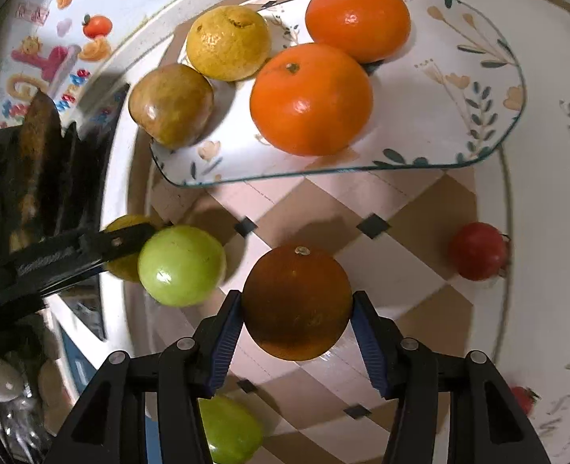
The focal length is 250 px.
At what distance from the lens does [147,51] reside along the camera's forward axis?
0.284 meters

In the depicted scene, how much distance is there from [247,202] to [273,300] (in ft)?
0.295

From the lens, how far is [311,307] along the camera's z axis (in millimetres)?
93

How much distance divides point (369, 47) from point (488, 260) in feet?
0.411

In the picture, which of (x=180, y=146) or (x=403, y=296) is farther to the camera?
(x=180, y=146)

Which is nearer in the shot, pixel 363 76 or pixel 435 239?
pixel 363 76

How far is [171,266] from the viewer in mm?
132

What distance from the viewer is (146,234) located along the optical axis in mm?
156

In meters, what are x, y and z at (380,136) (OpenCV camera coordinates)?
(0.052, -0.053, 0.121)

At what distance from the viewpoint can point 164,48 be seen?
0.843 feet

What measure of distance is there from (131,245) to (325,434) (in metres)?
0.190

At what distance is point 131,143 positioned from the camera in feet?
0.834

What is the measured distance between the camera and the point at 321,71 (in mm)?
90

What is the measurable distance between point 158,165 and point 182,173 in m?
0.027

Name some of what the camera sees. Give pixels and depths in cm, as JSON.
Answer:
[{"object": "small red fruit", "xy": [479, 251], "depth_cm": 8.6}, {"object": "dark orange", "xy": [297, 301], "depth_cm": 9.3}, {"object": "brownish apple", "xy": [171, 106], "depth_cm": 13.4}, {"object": "yellow citrus", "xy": [229, 42], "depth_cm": 11.9}, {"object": "floral plate", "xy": [477, 82], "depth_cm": 9.3}]

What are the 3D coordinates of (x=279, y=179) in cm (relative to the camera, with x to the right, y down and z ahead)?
(-0.4, -3.4, 15.8)

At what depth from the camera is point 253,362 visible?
6.28 inches

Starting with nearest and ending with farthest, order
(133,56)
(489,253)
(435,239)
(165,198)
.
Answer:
(489,253)
(435,239)
(165,198)
(133,56)
